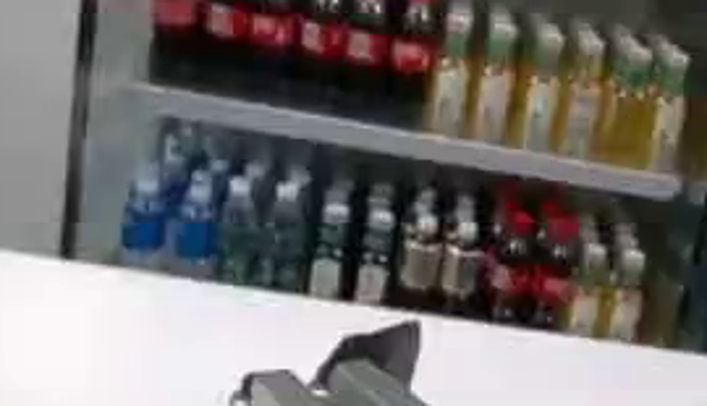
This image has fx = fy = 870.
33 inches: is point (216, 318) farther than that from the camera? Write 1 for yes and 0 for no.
0
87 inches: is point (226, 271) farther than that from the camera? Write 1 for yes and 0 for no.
0
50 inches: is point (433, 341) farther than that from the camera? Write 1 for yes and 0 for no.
0
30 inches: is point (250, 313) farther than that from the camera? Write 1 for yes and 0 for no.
0
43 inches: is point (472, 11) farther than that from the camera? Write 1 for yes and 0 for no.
1
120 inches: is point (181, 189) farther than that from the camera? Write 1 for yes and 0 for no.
0
